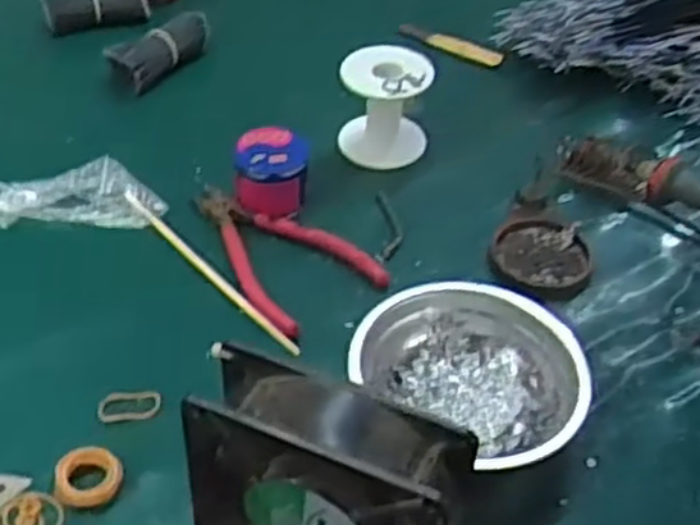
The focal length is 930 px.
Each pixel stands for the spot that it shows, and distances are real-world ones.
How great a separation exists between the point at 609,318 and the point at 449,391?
141mm

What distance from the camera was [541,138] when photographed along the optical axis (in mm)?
764

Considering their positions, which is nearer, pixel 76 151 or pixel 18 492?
pixel 18 492

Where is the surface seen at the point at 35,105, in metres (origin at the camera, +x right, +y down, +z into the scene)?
(-0.253, -0.126, 0.737)

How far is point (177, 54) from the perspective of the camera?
30.08 inches

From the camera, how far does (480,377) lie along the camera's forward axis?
550 mm

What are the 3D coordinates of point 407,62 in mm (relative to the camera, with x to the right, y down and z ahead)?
(41, -144, 670)

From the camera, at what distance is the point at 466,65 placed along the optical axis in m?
0.82

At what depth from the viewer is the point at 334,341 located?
57.0 cm

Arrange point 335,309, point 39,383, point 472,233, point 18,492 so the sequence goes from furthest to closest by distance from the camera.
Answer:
point 472,233 → point 335,309 → point 39,383 → point 18,492

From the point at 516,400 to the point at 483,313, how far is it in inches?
2.11

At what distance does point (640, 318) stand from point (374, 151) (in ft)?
0.74

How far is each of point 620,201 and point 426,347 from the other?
0.715ft

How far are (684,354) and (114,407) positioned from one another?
0.34 meters

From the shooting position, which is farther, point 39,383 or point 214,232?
point 214,232

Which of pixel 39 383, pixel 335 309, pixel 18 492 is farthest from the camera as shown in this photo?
pixel 335 309

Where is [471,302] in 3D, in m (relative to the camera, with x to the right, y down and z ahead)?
(0.071, 0.024, 0.551)

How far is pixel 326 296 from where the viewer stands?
1.980 ft

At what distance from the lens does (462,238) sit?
0.66m

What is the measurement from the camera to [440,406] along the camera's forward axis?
53.3 cm

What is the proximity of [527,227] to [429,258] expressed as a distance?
0.07m

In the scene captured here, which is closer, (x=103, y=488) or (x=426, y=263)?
(x=103, y=488)

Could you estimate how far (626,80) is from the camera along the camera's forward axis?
0.77 m
